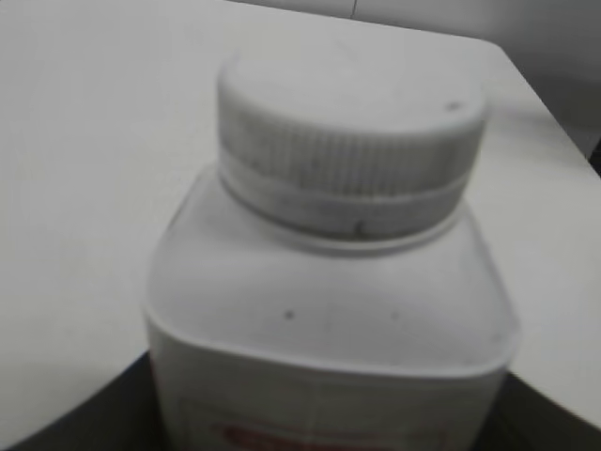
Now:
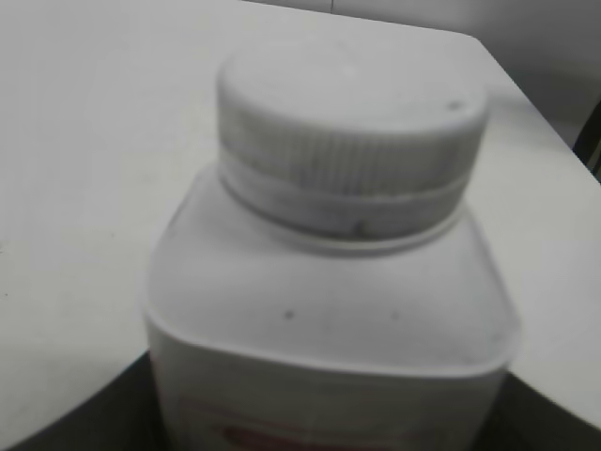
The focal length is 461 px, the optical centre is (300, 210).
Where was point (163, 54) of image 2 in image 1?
[189, 68]
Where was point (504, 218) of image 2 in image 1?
[524, 241]
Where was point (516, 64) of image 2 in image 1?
[536, 69]
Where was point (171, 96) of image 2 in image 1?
[199, 112]
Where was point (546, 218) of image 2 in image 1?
[565, 241]
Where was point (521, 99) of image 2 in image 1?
[541, 112]
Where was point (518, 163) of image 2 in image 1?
[538, 182]
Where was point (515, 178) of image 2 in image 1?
[534, 198]
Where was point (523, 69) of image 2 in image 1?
[543, 74]
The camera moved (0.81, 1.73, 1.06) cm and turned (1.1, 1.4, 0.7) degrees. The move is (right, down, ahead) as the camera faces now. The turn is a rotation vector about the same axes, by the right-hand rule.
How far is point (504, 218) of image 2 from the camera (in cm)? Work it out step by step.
Same point in image 1: (524, 241)
Lens distortion: small
Corrected for the turn = (524, 241) rotated by (-1.1, -1.4, -0.7) degrees = (511, 247)
Disparity in y = 247 - 218 = 29 px
Pixels from centre = 247 - 210 = 37 px
Depth = (focal length * move down - pixels from centre * move ahead) / disparity = (461 * 1.73 - 37 * 1.06) / 29 = (797.53 - 39.22) / 29 = 758.31 / 29 = 26.1 cm
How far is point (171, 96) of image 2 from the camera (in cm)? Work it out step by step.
Same point in image 1: (199, 112)
Lens distortion: small
Corrected for the turn = (199, 112) rotated by (-1.1, -1.4, -0.7) degrees = (186, 122)
Disparity in y = 122 - 96 = 26 px
Pixels from centre = 122 - 210 = -88 px
Depth = (focal length * move down - pixels from centre * move ahead) / disparity = (461 * 1.73 - (-88) * 1.06) / 26 = (797.53 - (-93.28)) / 26 = 890.81 / 26 = 34.3 cm
